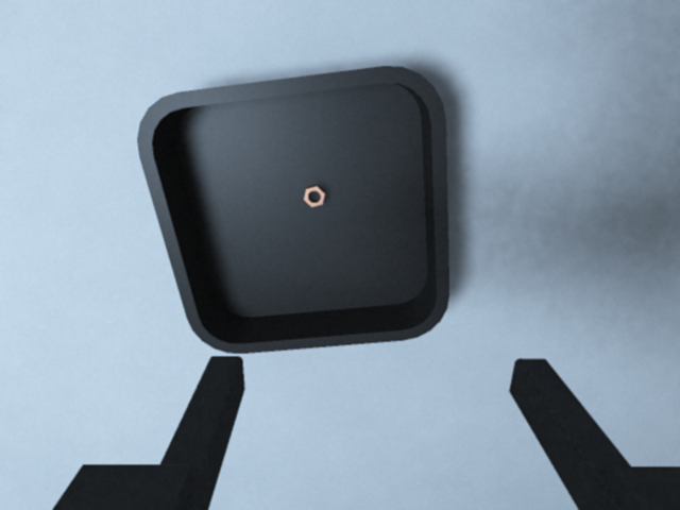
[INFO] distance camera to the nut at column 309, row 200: 21.7 centimetres.
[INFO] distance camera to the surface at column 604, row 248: 23.0 centimetres.
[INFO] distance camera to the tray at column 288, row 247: 23.1 centimetres.
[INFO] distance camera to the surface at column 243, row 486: 30.7 centimetres.
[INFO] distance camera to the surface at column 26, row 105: 20.9 centimetres.
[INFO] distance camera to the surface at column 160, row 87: 20.4 centimetres.
